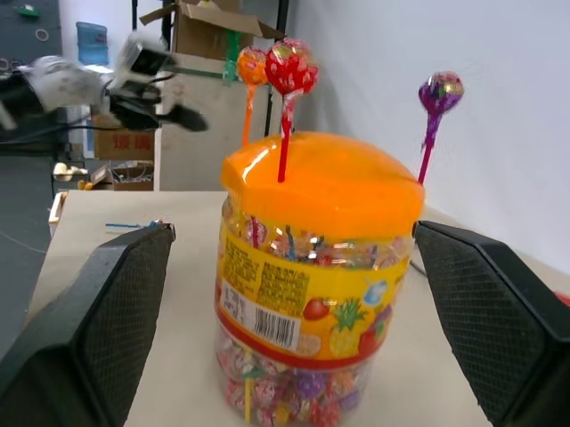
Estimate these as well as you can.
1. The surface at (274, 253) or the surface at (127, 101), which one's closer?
The surface at (274, 253)
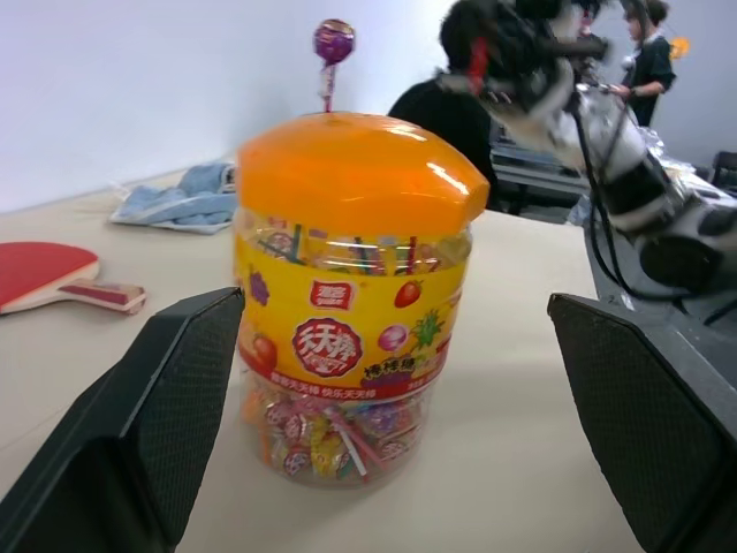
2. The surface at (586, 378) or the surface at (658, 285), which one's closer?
The surface at (586, 378)
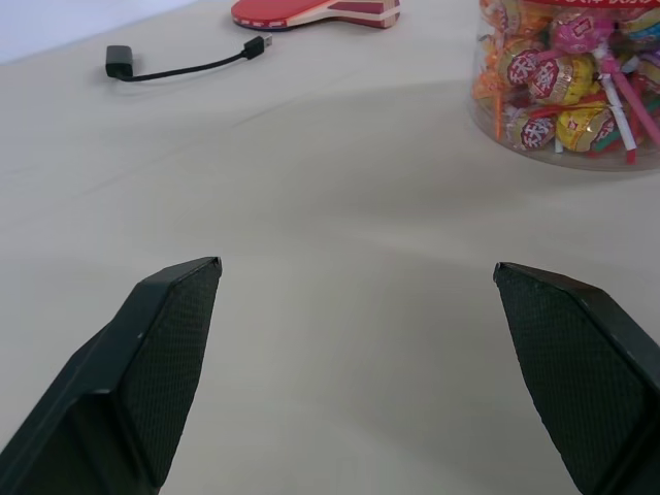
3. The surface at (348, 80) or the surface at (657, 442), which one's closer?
The surface at (657, 442)
